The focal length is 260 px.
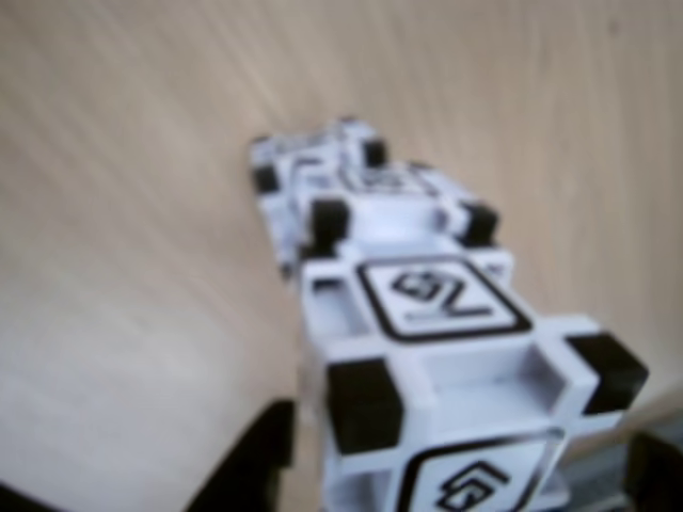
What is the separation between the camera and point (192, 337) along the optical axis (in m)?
0.206

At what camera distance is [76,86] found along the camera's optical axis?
5.33 inches

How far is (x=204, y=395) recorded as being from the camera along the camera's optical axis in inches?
9.14

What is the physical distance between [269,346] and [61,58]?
21.1cm

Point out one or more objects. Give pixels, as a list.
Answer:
- top cube (448, 362)

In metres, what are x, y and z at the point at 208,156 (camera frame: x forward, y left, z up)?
(0.152, 0.073, 0.058)

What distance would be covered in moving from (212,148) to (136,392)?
8.74 inches

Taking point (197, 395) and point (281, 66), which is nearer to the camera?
point (281, 66)

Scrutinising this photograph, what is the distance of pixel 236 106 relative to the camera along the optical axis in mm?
142

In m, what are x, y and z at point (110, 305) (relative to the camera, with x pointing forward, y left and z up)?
(0.191, 0.163, -0.036)

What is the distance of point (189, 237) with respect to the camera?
0.564 feet

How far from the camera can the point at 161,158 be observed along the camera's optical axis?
5.97 inches

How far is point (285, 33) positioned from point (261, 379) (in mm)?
239

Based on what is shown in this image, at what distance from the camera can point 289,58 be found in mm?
134

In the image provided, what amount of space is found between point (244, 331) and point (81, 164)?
0.480ft

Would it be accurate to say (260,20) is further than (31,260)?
No

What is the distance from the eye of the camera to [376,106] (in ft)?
0.477
